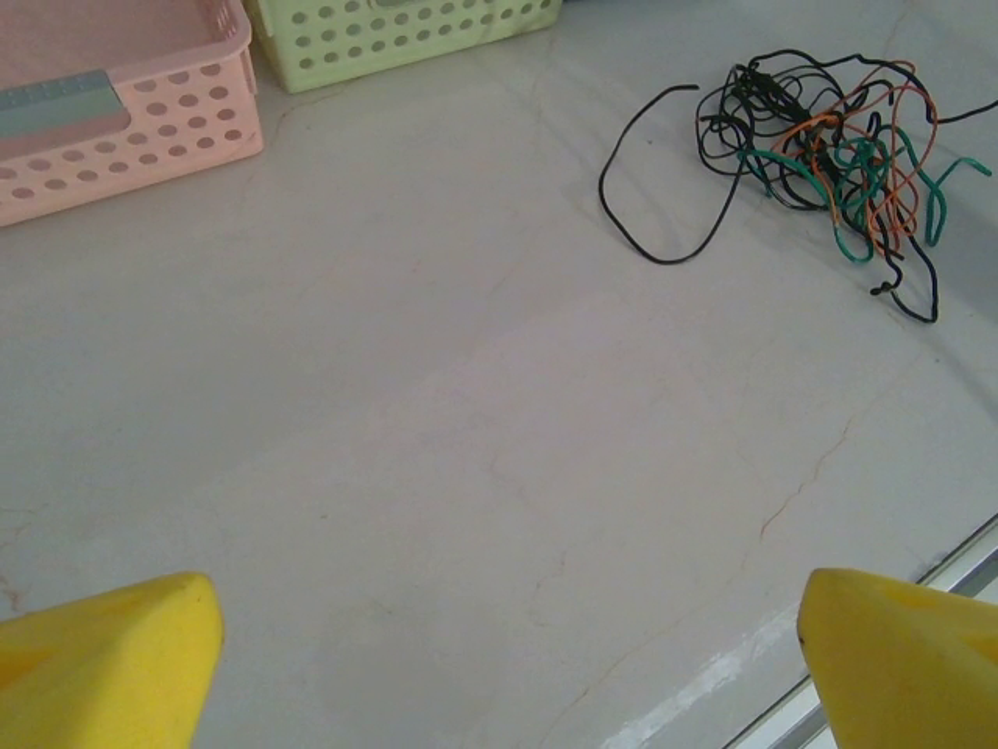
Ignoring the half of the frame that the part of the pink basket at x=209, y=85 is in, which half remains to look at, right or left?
right
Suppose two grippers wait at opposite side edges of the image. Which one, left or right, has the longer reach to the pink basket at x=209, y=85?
right
